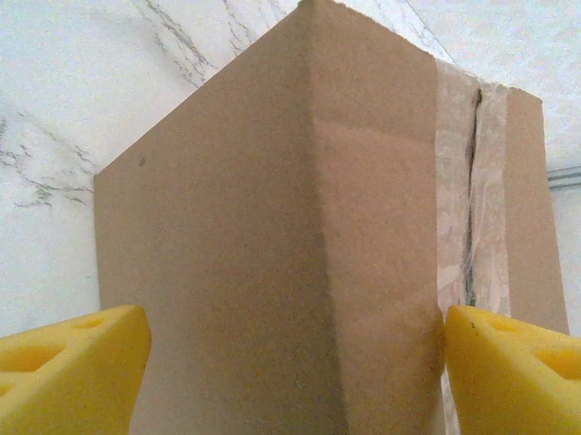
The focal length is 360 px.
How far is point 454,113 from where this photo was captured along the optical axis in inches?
3.73

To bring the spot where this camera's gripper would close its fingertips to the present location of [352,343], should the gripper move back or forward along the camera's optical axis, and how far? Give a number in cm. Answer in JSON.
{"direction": "back", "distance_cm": 2.8}

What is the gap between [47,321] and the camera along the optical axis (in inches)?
6.45

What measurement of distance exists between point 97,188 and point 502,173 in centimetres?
17.5

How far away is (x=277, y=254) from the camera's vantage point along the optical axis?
0.075 meters

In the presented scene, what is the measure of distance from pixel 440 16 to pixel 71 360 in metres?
0.514

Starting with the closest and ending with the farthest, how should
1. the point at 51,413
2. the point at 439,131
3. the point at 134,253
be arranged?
1. the point at 51,413
2. the point at 439,131
3. the point at 134,253

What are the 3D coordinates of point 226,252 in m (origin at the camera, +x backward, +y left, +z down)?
(-0.089, 0.016, 0.009)

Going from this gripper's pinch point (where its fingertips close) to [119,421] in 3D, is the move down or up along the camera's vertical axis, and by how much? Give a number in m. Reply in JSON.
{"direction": "down", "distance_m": 0.018}

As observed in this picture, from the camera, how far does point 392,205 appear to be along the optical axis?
0.247 ft

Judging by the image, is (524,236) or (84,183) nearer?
(524,236)

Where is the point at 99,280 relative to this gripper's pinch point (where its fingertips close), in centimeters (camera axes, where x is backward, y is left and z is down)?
(-8.1, 9.6, 0.3)

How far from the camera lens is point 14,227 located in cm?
16.0

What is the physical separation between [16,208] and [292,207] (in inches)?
6.05

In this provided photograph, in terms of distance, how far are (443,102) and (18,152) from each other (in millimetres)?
181

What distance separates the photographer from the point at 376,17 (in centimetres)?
37.8

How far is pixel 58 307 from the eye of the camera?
16.7 centimetres

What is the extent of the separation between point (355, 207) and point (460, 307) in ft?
0.139

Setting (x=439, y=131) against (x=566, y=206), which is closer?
(x=439, y=131)

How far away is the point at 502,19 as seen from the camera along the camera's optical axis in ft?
1.388

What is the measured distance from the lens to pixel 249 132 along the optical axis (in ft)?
0.272

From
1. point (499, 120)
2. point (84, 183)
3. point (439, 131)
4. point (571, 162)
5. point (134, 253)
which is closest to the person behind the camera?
point (439, 131)

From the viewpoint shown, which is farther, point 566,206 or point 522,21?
point 566,206

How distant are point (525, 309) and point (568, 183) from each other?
0.773m

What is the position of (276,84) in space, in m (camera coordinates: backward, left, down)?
(-0.074, 0.003, -0.028)

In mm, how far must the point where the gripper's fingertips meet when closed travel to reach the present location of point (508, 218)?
76

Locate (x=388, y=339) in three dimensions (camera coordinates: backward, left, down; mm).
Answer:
(-73, -21, 26)
